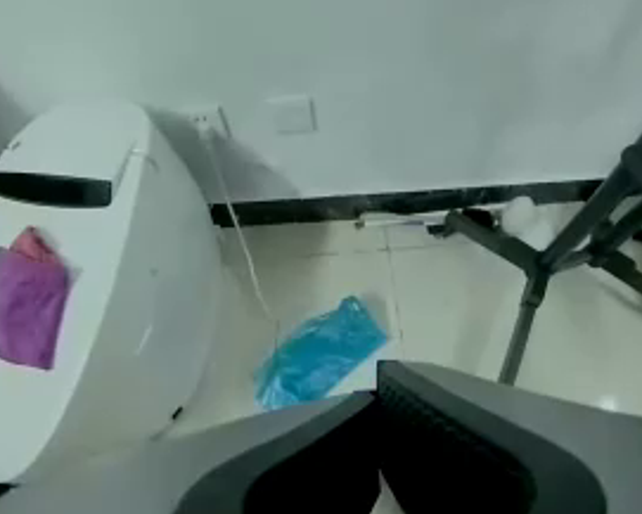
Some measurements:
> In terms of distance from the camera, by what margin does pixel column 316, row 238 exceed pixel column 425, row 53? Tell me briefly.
Just about 0.454 m.
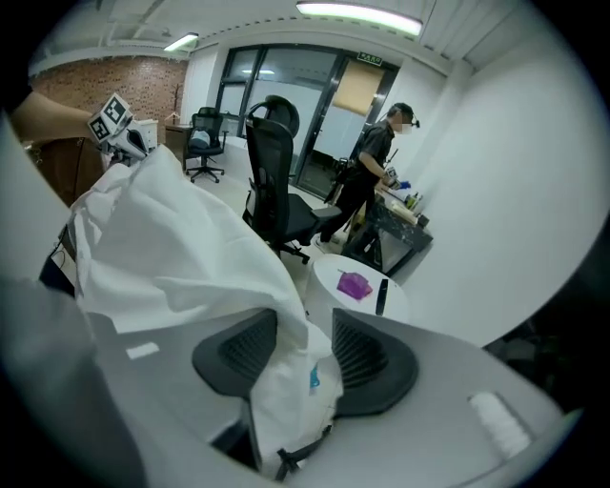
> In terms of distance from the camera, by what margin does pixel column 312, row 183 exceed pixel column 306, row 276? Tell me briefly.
Just about 1.442 m.
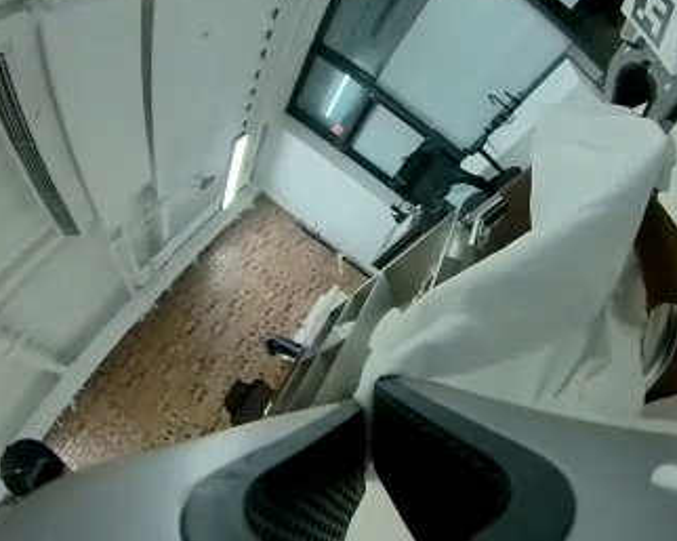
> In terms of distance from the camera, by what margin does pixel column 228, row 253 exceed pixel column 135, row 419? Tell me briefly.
Just about 1.041 m.
